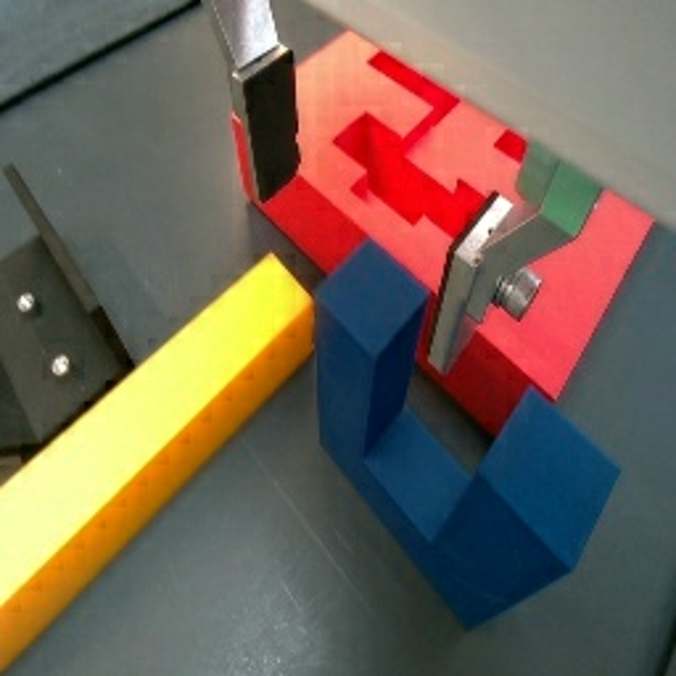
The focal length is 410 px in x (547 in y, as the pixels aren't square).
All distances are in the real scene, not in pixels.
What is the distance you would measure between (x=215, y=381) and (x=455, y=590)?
13.2 cm

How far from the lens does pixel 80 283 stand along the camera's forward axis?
0.217 meters

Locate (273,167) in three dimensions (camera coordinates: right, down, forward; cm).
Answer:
(-2.1, -4.7, 15.2)

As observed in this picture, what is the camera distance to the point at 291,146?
15.3 cm

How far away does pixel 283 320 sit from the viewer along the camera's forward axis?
221 mm

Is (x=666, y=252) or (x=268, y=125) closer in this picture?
(x=268, y=125)

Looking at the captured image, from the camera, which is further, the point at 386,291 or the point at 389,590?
the point at 389,590

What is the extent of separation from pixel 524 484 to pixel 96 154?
36.6cm

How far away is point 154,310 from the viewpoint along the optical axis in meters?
0.270

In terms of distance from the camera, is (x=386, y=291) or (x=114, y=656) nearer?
(x=386, y=291)

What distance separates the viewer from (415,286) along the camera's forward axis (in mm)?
149

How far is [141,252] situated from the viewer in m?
0.293

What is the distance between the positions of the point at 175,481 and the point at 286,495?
0.057 meters

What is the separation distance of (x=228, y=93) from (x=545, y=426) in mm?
352

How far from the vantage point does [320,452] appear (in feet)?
0.746

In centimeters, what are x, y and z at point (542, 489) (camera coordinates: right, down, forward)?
(6.0, 3.3, 11.6)

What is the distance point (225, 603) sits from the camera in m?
0.195

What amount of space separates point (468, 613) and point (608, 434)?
12.0cm

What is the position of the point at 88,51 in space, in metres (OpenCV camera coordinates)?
(-0.235, -0.209, 0.397)

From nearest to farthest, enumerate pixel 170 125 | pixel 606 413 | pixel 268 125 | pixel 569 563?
pixel 569 563, pixel 268 125, pixel 606 413, pixel 170 125

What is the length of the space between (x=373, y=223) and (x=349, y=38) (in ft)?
0.495

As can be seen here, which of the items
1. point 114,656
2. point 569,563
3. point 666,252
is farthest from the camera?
point 666,252

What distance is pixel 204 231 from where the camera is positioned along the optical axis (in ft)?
0.987
